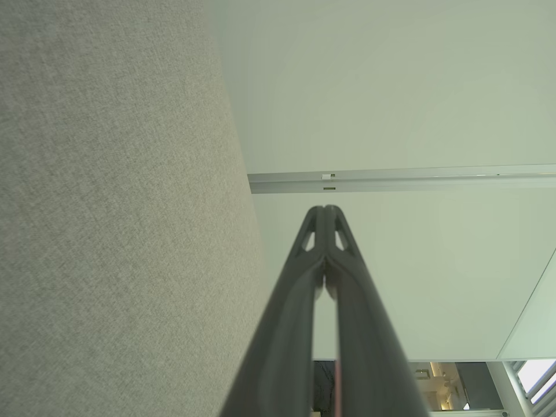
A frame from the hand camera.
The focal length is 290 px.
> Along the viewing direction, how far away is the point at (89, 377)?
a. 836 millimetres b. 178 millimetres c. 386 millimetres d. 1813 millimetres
b
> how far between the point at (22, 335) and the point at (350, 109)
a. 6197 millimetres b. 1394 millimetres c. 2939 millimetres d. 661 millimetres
d
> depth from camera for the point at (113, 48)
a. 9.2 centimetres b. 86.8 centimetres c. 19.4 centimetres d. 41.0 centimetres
c
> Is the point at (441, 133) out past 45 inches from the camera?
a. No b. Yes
a
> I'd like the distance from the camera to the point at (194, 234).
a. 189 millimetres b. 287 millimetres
b
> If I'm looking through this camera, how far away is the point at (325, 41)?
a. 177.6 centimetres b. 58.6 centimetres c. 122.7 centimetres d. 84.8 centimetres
b
